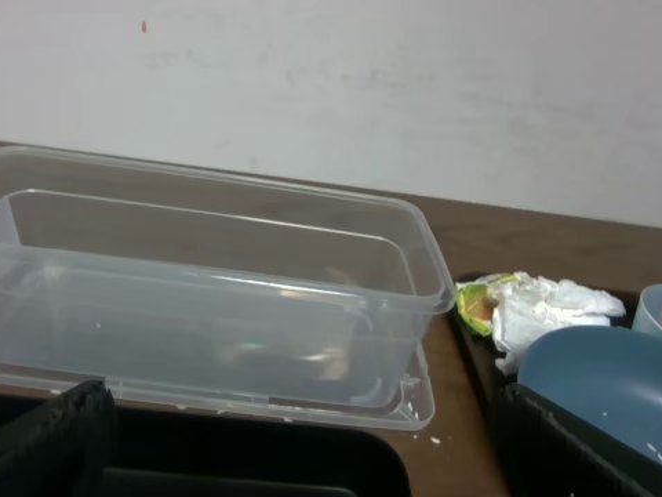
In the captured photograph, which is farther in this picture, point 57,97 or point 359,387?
point 57,97

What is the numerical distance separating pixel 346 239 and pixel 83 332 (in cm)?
20.0

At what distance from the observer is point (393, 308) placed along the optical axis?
0.24 metres

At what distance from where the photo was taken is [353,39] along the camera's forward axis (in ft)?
1.72

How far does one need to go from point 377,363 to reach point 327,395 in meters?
0.04

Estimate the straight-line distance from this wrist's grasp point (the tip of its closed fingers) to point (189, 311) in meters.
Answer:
0.17

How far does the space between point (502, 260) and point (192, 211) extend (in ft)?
1.14

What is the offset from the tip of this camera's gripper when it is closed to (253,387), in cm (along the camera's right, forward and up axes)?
(-4.4, 19.1, -5.5)

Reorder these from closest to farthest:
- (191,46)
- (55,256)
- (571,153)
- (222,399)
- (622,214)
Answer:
(55,256), (222,399), (191,46), (571,153), (622,214)

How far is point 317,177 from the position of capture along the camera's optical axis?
615 millimetres

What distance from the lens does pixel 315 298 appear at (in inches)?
9.45

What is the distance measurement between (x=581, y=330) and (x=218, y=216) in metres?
0.28

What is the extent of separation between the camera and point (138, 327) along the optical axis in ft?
0.84

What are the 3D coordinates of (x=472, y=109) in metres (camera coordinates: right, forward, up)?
(0.178, 0.579, 0.176)

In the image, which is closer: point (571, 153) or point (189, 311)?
point (189, 311)

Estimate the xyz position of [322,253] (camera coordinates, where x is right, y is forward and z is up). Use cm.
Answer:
(-0.8, 37.0, -0.4)

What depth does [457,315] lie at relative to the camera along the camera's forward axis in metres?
0.39

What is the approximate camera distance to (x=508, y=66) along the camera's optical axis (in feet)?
1.82

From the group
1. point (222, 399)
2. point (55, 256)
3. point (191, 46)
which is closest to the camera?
point (55, 256)

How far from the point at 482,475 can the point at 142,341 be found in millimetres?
222

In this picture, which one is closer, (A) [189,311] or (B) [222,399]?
(A) [189,311]

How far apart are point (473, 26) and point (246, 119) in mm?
291

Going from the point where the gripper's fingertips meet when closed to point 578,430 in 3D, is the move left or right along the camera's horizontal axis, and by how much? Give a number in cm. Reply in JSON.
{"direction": "right", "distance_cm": 4.7}

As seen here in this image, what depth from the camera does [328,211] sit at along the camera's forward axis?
0.35m

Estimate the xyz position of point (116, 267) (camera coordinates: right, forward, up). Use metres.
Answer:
(-0.113, 0.228, -0.010)

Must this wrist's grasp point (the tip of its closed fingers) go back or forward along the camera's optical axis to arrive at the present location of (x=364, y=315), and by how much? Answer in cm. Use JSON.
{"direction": "forward", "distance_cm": 15.2}

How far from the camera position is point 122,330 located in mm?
258
